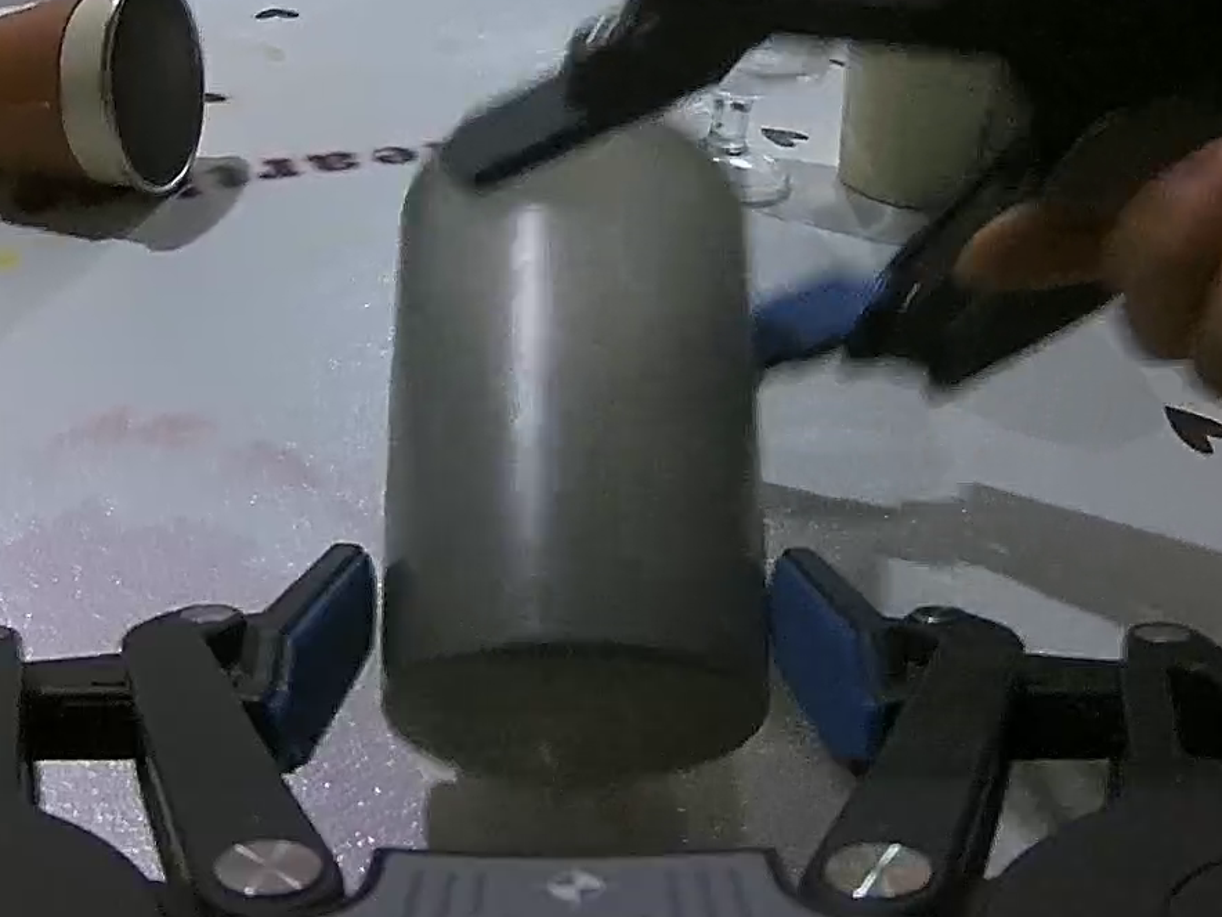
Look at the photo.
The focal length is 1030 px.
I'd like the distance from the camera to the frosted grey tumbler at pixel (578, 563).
I'd estimate 11.7 cm.
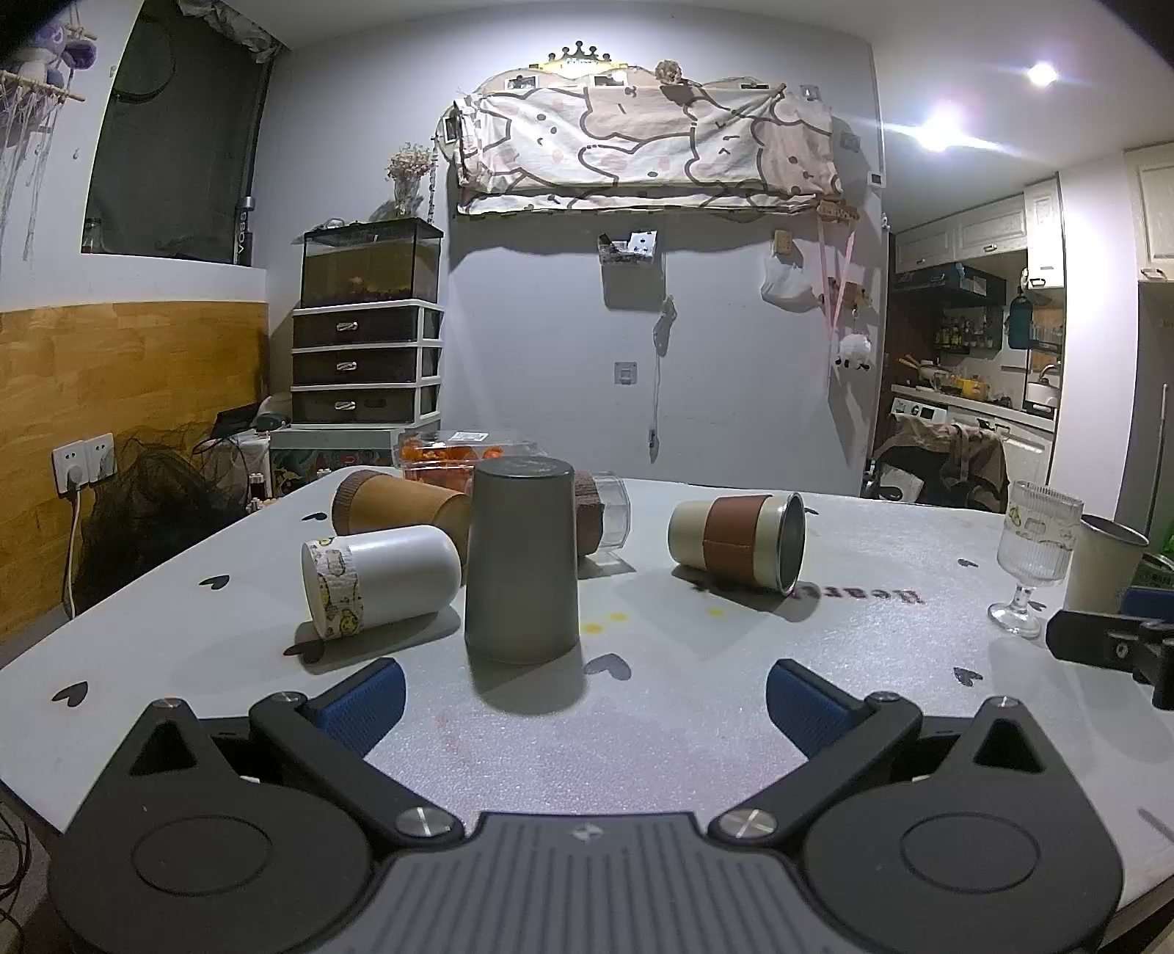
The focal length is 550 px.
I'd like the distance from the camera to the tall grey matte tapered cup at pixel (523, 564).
I'd estimate 31.1 cm.
